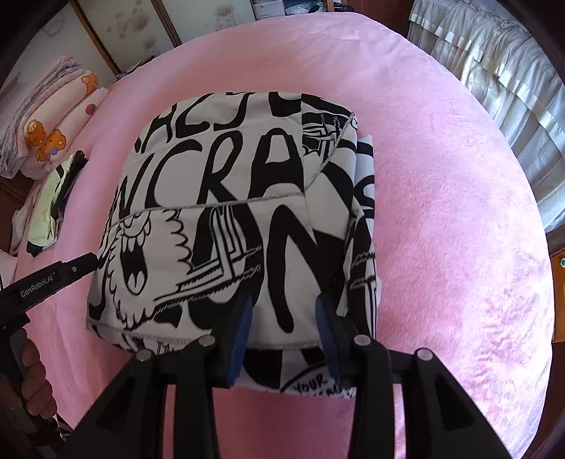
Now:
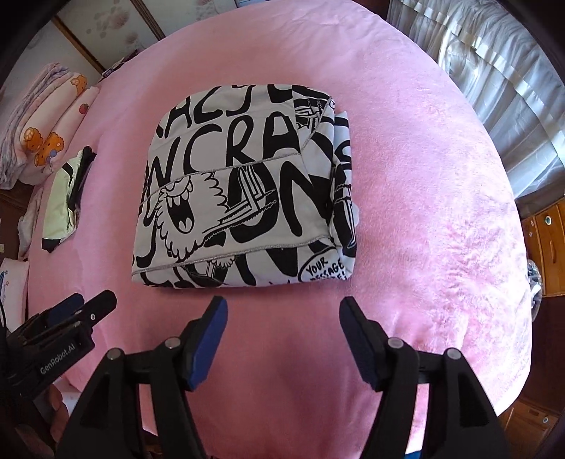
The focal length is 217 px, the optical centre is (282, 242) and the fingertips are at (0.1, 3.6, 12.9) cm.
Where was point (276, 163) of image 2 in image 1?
[266, 206]
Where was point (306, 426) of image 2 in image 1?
out of view
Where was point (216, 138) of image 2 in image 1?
[193, 161]
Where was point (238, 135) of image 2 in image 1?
[221, 158]
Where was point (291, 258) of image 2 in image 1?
[272, 365]
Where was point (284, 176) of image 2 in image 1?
[276, 228]
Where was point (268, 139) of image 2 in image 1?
[259, 167]
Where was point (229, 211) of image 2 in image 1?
[193, 273]
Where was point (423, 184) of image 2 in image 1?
[464, 243]
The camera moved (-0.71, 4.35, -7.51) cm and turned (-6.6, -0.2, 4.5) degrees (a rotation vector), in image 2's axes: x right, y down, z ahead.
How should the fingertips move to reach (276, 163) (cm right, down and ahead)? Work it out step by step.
In image 1: (266, 206)
Lens distortion: too large to triangulate
Depth by eye ≈ 23.2 cm
Right of the camera ≈ -0.7 cm
Down from the camera ≈ -8.9 cm
From the fingertips = (right, down, depth) − fingertips = (-0.7, -8.9, 23.2) − (0.1, 3.6, 12.9) = (-0.8, -12.5, 10.3) cm
Between the fingers? no
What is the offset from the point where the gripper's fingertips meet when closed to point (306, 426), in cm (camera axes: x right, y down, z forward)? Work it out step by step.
In image 1: out of view, so can't triangulate
Depth by eye ≈ 18.6 cm
Right of the camera ≈ 2.8 cm
Down from the camera ≈ 21.8 cm
From the fingertips = (right, down, depth) − fingertips = (2.8, 21.8, 18.6) − (0.1, 3.6, 12.9) = (2.7, 18.2, 5.7) cm
Between the fingers? no
